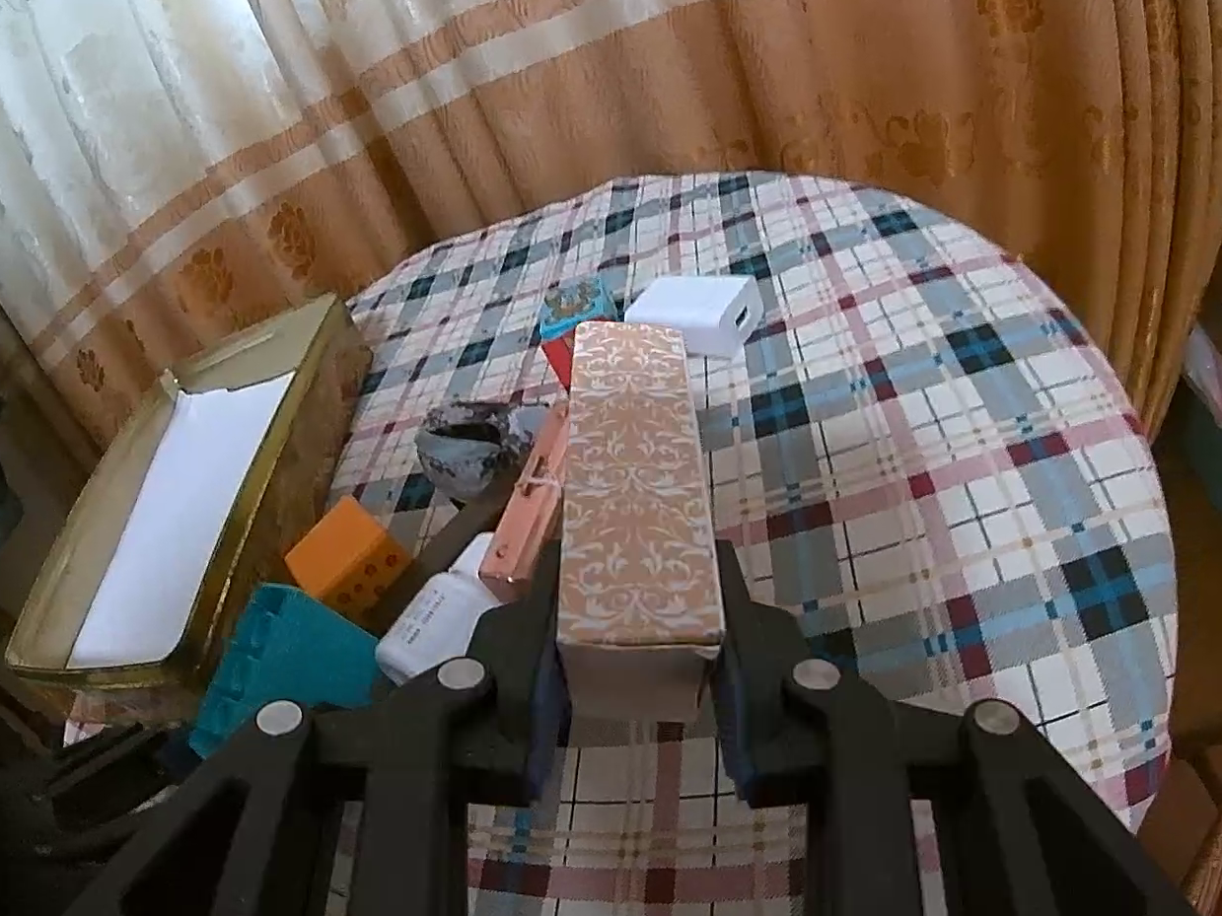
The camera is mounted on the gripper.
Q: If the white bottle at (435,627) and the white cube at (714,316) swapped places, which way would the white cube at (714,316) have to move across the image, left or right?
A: left
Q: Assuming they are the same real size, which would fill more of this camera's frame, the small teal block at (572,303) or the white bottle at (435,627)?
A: the white bottle
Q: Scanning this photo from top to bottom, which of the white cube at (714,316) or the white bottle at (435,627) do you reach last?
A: the white bottle
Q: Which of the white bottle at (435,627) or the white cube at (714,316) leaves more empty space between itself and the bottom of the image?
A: the white cube
